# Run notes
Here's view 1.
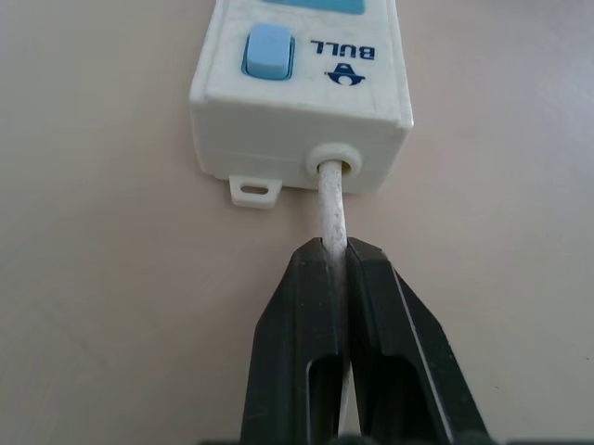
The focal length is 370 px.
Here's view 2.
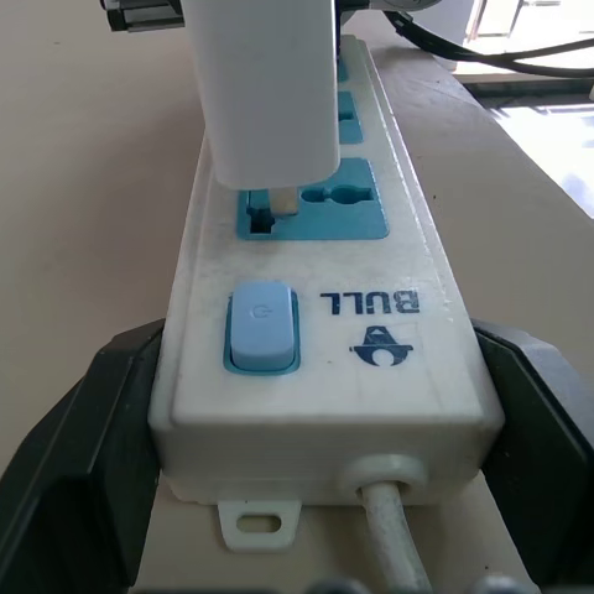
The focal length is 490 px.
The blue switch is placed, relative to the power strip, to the left in this shot.
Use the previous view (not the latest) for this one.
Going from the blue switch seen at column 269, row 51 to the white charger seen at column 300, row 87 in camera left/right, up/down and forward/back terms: 0.8 centimeters to the right, 1.0 centimeters down and 0.0 centimeters forward.
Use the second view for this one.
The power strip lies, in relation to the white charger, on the right side of it in the image.
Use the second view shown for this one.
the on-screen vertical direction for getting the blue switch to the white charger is up
